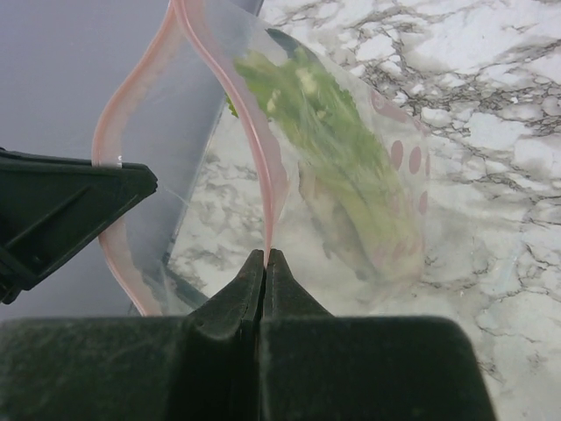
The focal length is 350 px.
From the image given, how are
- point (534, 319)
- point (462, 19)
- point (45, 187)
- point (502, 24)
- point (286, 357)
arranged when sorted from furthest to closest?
point (462, 19) > point (502, 24) > point (534, 319) > point (45, 187) > point (286, 357)

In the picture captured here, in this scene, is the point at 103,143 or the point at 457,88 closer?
the point at 103,143

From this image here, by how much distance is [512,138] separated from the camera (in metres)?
0.38

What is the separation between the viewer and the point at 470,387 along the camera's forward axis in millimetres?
30

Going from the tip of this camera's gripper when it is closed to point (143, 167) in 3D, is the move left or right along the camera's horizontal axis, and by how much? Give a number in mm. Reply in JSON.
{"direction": "left", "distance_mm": 77}

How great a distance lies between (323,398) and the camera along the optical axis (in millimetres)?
30

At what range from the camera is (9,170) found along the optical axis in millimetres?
169

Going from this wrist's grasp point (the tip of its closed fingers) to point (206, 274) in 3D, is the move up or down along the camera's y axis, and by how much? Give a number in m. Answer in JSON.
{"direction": "down", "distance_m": 0.090}

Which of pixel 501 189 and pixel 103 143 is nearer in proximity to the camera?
pixel 103 143

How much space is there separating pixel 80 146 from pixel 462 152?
1.795ft

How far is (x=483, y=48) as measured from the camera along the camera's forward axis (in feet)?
1.35

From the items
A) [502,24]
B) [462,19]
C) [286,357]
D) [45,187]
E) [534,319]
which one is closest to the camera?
[286,357]

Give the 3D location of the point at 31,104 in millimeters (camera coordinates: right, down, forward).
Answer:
(-349, -150, 473)

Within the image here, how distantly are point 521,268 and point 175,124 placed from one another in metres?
0.58

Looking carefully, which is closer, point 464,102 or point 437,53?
point 464,102

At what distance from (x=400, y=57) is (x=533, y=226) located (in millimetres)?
275

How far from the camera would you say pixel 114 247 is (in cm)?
20.8

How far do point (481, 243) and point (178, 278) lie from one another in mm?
500

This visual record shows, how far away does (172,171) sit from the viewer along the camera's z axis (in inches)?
26.35

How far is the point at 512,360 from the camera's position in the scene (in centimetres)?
34.3

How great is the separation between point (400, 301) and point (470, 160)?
7.32 inches

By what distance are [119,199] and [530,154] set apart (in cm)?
40.2

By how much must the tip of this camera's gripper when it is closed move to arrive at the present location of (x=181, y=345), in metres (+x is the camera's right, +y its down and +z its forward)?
(-0.004, -0.006, -0.115)

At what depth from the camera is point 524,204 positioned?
0.36 m

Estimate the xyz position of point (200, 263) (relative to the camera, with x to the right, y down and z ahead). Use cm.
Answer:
(-14.7, 9.1, 61.4)

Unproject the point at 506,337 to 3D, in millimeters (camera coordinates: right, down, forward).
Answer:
(230, 128, 350)

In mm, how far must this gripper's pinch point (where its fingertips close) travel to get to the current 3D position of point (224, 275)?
446
